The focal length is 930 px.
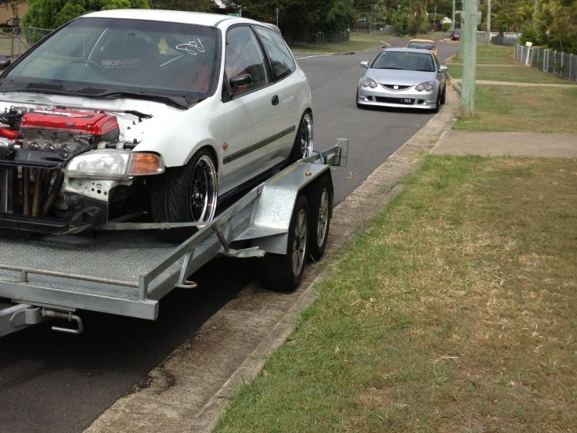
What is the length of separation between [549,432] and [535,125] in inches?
572

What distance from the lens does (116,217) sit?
5.55 meters

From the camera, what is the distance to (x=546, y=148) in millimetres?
14667

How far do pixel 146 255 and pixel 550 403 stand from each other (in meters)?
2.35

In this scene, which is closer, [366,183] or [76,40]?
[76,40]

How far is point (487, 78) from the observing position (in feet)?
118

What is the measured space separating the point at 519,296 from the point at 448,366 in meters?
1.55

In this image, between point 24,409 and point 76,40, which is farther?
point 76,40

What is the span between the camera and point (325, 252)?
802 centimetres

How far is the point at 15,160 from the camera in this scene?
512 cm

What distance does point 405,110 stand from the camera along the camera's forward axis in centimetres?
2194

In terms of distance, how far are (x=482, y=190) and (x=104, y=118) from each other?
6.31 metres

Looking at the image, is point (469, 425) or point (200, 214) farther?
point (200, 214)

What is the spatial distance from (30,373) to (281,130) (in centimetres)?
357

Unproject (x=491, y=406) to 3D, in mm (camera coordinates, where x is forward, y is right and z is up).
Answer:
(4864, 1033, -968)

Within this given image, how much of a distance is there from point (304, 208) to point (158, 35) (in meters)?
1.71

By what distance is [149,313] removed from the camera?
4.61m

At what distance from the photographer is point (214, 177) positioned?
20.7 ft

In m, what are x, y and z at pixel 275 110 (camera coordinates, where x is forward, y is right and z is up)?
(7.82, -0.11, 0.89)

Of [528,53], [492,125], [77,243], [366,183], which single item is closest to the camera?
[77,243]

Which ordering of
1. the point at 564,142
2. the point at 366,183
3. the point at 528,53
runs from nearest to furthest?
1. the point at 366,183
2. the point at 564,142
3. the point at 528,53

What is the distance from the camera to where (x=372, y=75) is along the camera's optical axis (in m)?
22.0

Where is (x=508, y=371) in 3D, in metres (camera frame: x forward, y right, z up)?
(5.33, 1.23, -0.87)
